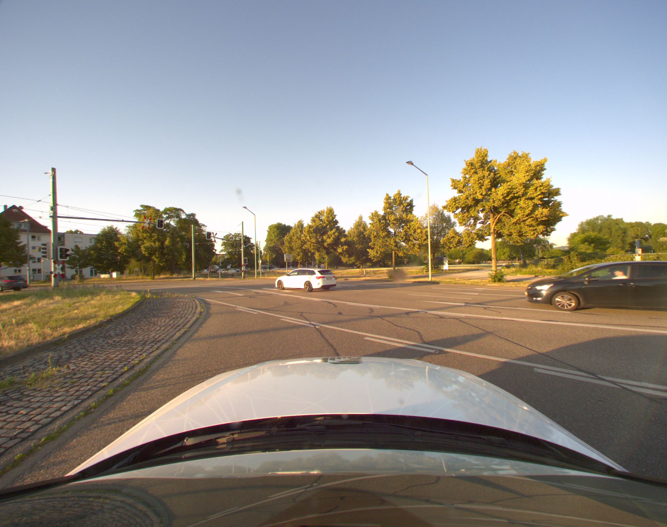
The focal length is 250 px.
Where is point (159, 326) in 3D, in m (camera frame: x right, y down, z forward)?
(-4.42, 1.58, 6.16)

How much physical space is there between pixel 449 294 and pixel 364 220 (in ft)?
97.2

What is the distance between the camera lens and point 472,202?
1819cm

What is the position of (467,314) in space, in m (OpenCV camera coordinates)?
(4.02, 1.59, 7.73)

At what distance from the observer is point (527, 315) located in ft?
24.5

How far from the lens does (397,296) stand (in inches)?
480

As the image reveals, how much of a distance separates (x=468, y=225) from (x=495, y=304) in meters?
13.7

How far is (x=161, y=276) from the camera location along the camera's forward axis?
47.4 m

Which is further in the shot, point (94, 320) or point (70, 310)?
point (70, 310)

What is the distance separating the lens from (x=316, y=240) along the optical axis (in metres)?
31.7

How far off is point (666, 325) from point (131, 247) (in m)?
52.4

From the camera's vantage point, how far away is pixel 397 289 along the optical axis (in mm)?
15778

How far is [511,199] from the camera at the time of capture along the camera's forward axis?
16989 mm

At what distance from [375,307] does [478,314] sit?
10.7 feet

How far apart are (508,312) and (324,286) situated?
30.3 feet

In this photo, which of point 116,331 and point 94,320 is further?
point 94,320

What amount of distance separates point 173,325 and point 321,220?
29.0 metres

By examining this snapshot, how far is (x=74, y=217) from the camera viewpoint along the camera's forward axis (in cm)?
1869

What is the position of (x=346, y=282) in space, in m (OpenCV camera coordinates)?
(0.82, 1.93, 23.75)

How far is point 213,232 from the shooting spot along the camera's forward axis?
3235 cm

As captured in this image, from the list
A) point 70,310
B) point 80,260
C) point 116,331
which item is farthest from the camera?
point 80,260

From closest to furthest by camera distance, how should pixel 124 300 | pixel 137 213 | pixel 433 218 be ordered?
pixel 124 300
pixel 433 218
pixel 137 213

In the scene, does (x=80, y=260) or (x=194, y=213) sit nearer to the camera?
(x=80, y=260)
